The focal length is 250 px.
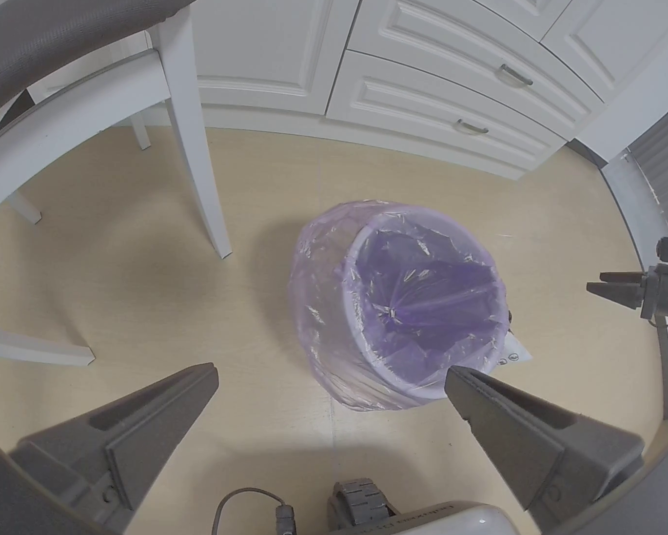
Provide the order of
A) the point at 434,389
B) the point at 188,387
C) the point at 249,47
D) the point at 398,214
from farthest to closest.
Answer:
1. the point at 249,47
2. the point at 398,214
3. the point at 434,389
4. the point at 188,387

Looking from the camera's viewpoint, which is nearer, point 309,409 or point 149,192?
point 309,409

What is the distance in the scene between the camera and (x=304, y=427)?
407 mm

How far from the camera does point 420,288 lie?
0.35 metres

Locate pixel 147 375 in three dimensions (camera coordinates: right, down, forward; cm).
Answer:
(-32.3, 19.5, 36.4)

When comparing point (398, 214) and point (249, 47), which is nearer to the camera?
point (398, 214)

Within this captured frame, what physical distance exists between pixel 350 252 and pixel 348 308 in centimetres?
6.0

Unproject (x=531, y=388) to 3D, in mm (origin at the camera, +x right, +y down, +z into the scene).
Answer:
(536, 340, 552)

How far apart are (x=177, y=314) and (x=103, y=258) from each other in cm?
20.6

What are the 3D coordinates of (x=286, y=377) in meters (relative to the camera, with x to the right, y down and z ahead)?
(-0.083, 0.196, 0.431)

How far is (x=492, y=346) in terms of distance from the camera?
272 millimetres

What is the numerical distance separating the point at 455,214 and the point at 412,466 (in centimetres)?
63.4

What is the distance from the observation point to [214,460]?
1.139 ft

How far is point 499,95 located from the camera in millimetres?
473

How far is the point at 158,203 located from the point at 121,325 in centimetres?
26.2

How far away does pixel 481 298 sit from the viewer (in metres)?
0.31

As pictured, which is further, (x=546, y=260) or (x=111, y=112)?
(x=546, y=260)

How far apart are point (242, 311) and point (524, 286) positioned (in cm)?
77.1

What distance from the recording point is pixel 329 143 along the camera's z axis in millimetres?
641

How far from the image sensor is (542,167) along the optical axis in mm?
990

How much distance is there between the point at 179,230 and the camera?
1.520ft

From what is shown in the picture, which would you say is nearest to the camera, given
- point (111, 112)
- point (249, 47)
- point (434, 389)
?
point (111, 112)

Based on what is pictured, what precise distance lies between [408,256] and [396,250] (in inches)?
0.85
